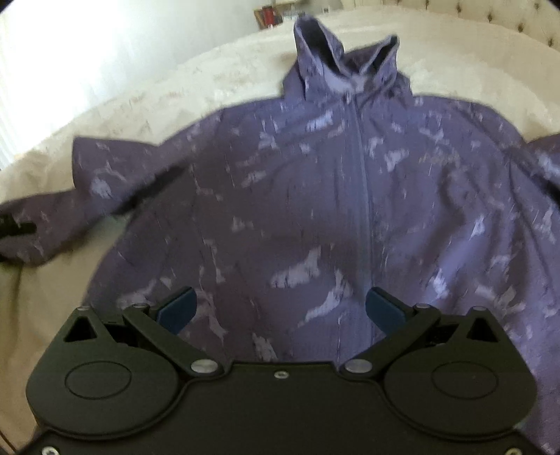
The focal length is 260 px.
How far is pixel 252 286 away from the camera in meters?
0.17

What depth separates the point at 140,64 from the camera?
980mm

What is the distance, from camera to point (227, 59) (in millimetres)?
515

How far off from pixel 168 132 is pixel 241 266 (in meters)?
0.25

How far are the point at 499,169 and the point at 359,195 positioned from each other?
5.98 inches

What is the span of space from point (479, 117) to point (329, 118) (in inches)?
7.77

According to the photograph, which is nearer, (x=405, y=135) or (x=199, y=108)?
(x=405, y=135)

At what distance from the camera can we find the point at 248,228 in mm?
194

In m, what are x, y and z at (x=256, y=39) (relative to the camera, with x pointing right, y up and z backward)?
(-0.093, 0.608, -0.639)

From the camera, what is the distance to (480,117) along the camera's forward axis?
23.4cm

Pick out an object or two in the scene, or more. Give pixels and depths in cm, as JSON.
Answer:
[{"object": "purple patterned jacket", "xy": [315, 196], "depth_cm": 20.0}, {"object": "hood", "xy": [336, 56], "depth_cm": 30.8}]

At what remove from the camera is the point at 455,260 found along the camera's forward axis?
0.492 ft

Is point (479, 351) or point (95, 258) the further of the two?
point (95, 258)

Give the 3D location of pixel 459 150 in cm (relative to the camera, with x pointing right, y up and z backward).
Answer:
(17.2, 8.4, -20.8)

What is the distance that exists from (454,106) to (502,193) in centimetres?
15.5

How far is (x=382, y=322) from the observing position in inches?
4.10

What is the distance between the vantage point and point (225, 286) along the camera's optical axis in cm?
17.0
